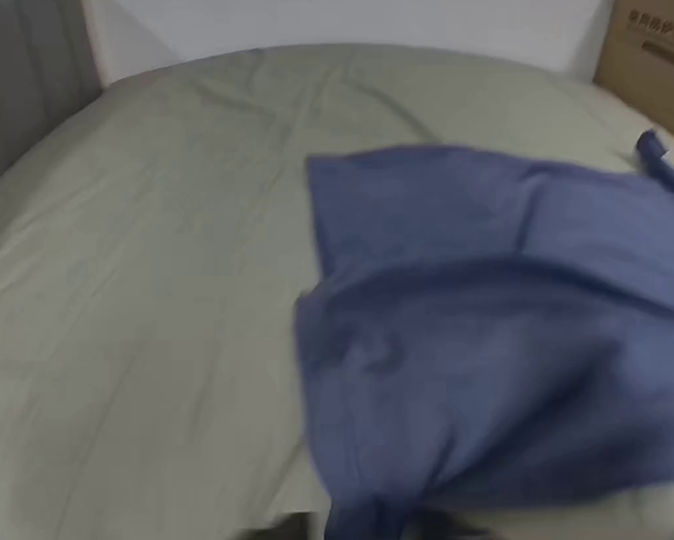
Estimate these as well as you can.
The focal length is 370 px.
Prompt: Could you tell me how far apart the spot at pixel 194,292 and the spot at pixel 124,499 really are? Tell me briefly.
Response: roughly 12.5cm

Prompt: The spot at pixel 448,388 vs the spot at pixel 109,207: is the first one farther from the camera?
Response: Nope.

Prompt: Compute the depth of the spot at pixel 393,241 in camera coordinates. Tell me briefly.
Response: 24.3cm from the camera.

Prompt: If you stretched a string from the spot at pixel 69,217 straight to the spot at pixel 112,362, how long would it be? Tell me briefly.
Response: Close to 21.0cm.

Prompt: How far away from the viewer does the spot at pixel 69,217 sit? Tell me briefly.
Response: Around 30.7cm.

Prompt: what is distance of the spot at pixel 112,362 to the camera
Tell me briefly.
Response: I'd estimate 18.3cm.

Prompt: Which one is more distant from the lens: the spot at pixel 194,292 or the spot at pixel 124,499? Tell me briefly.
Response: The spot at pixel 194,292, it's more distant.

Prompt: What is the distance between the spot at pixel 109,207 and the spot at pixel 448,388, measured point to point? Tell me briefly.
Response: About 32.0cm apart.

